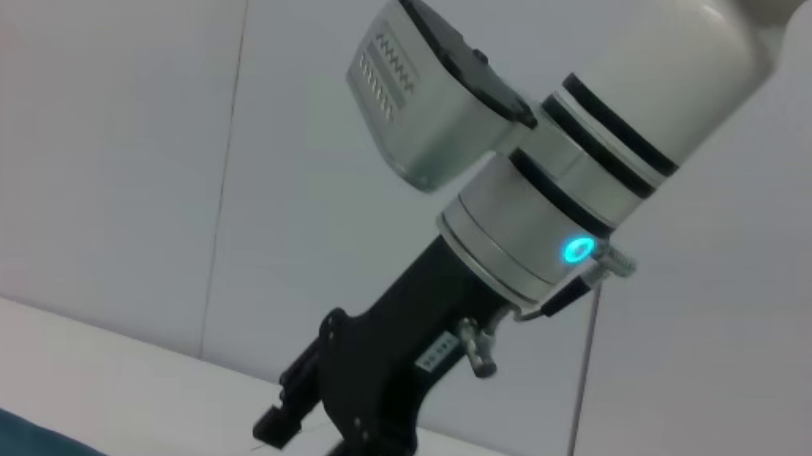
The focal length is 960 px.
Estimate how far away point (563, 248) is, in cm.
45.3
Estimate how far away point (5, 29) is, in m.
1.120
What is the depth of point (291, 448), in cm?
75.1
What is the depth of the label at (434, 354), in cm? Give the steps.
Physical span ≈ 2.4 cm
Edge pixels: (420, 369), (452, 336)
Span in pixels = √((452 - 420)² + (369 - 336)²) = 46 px
Depth = focal length · physical span / span in pixels = 960 · 2.4 / 46 = 50.1 cm
